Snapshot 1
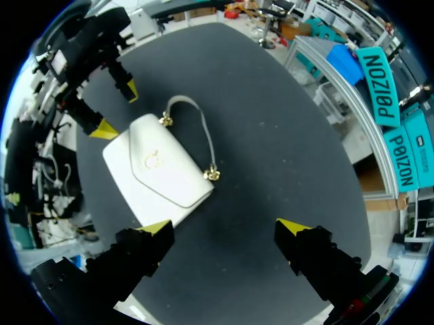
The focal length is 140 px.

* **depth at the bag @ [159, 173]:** 21.4 centimeters
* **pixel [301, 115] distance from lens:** 30.7 centimeters
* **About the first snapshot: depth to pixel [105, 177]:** 26.0 centimeters
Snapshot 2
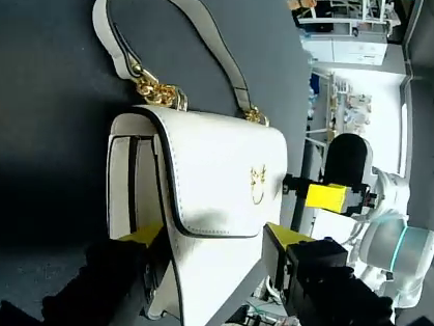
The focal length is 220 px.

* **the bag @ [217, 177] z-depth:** 12.2 centimeters
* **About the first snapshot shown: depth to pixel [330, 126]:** 30.7 centimeters
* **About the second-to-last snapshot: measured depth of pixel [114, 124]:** 28.5 centimeters
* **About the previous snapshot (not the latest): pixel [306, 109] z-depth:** 31.2 centimeters
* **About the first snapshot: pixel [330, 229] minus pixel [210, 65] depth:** -7.0 centimeters
